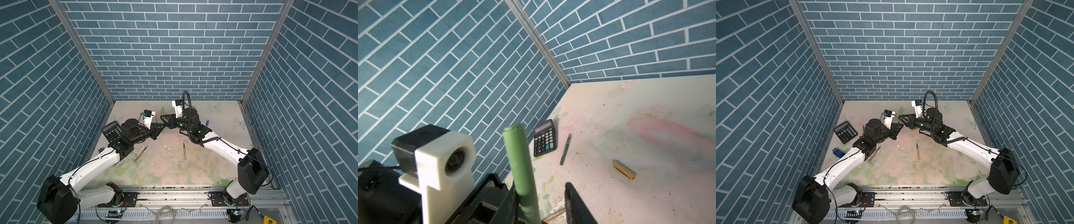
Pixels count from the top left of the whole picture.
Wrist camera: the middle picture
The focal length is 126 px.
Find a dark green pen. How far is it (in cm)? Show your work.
Pixel: (564, 150)
Edges: (561, 165), (570, 133)
Apparent span = √((570 - 561)² + (165 - 133)²) = 33 px
Real span ≈ 12.5 cm
Depth = focal length · real span / apparent span = 126 · 12.5 / 33 = 47.7 cm
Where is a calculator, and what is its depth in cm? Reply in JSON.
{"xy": [544, 141], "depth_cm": 57.0}
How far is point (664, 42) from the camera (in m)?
0.344
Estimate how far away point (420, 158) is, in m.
0.079
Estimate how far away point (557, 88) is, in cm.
77.6
